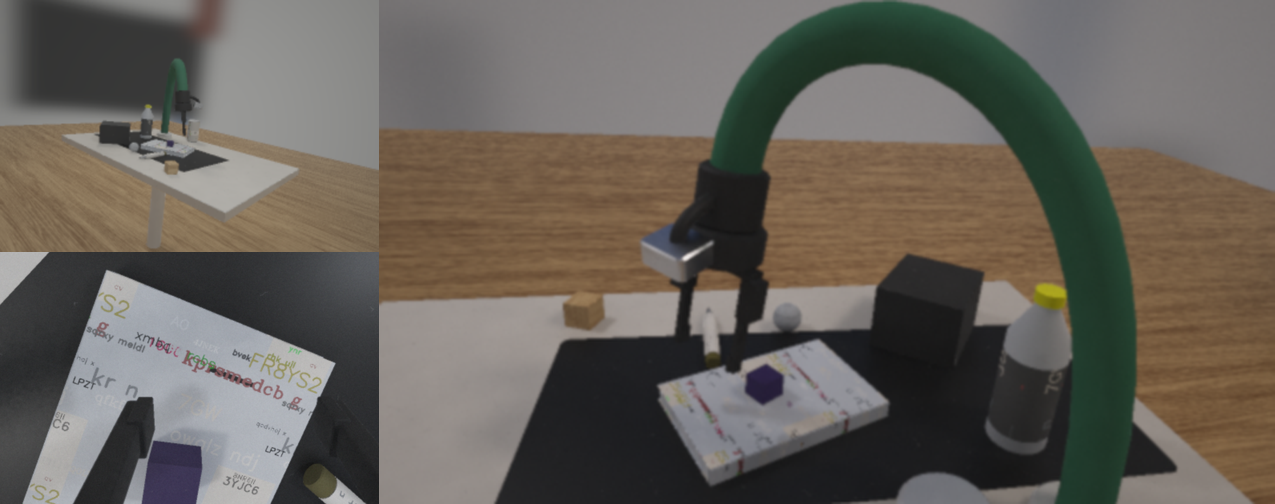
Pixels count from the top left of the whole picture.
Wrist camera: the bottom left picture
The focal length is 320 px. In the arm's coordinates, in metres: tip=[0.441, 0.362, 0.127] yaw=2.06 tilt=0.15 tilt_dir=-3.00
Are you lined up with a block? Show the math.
Block: at (172, 480)
Spot straight below the gripper: (220, 372)
Offset right in the image ≈ -0.027 m
Offset up in the image ≈ -0.053 m
Image right, in the arm's axes = (cos(yaw), sin(yaw)) = (cos(2.06), sin(2.06)) = (-0.470, 0.883)
Image up, in the arm's axes = (-sin(yaw), cos(yaw)) = (-0.883, -0.470)
Move = offset right × image right + offset up × image up = -0.027 × (-0.470, 0.883) + (-0.053) × (-0.883, -0.470) = (0.059, 0.001) m
Target = tip + move = (0.441, 0.362) + (0.059, 0.001) = (0.500, 0.363) m
Length of the move = √(0.059² + 0.001²) = 0.059 m
Lined up (within 0.02 m)? 0.059 ≥ 0.02, so no
